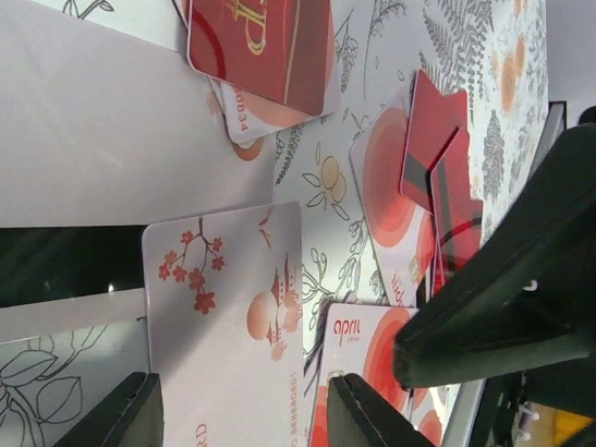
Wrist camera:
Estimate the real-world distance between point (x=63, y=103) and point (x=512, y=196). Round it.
37cm
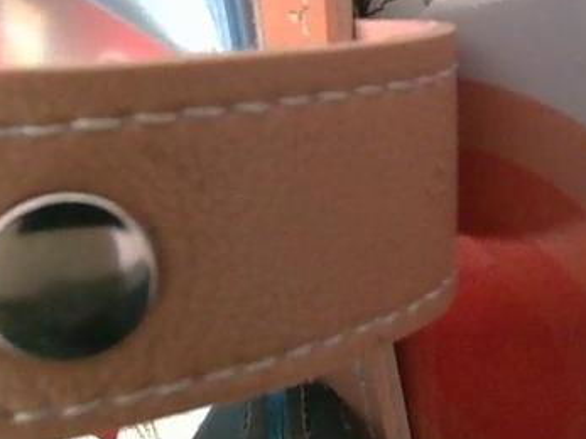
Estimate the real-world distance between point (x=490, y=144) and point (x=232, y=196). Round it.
3cm
